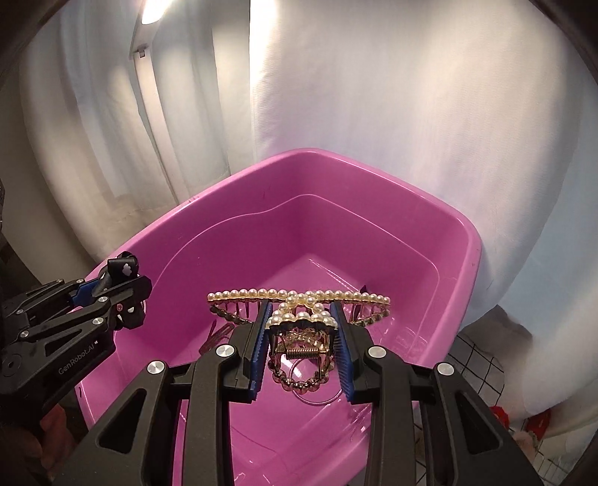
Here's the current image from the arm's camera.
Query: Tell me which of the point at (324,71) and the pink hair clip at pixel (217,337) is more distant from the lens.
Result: pink hair clip at pixel (217,337)
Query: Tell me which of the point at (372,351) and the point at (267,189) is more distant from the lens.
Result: point at (267,189)
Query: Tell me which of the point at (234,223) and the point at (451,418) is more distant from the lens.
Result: point at (234,223)
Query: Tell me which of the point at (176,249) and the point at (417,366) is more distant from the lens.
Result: point at (176,249)
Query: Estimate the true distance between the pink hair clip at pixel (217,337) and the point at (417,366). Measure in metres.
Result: 0.292
